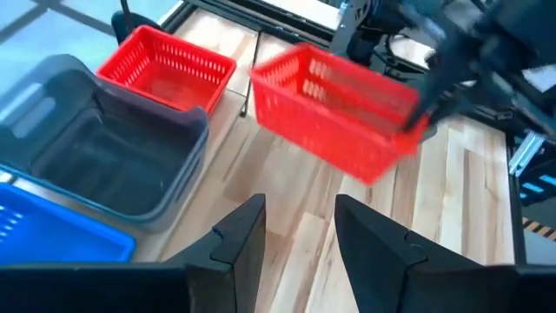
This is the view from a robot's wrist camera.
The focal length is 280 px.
Pulling the blue basket at pixel column 49, row 234 toward the side edge of the photo it's farthest from: left or right?
A. right B. left
A. right
If the image were rotated by four quarter turns, would the red basket at pixel column 168, row 69 sit on the right or left?
A. left B. right
A. left
Which side edge, left or right, could the blue basket at pixel column 49, row 234 reach only after the longer sideways trip?
A. right B. left
A. right
